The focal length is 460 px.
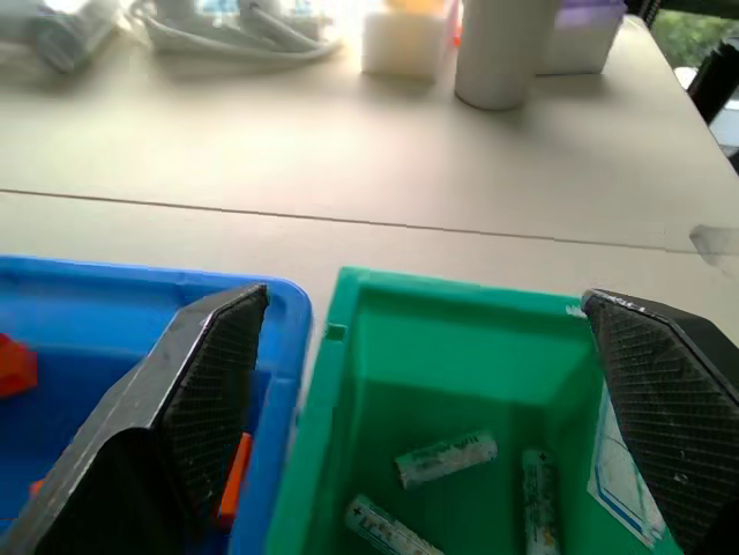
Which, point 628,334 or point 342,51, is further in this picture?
point 342,51

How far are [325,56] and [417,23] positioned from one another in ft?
0.366

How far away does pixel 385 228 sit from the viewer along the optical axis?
0.317 metres

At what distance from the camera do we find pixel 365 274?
7.44 inches

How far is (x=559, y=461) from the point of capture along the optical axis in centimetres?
21.3

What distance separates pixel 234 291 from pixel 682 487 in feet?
0.265

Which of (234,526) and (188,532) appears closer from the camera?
(188,532)

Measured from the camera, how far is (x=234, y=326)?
8.1 cm

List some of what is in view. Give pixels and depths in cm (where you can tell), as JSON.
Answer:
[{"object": "batteries", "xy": [447, 459], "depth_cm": 21.4}, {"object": "green bin", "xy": [462, 348]}]

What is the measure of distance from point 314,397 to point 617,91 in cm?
47.7

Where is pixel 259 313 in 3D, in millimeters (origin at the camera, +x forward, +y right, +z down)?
(95, -22, 8)

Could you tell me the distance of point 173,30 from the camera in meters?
0.458

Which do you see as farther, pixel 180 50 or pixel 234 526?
pixel 180 50

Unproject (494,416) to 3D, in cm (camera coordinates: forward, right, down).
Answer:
(23.2, 6.7, 7.1)

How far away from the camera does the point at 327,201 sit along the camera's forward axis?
331 mm

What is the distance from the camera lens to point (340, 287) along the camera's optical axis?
18.4 centimetres

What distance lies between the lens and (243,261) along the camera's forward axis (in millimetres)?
287

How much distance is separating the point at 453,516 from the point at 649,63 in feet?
1.821
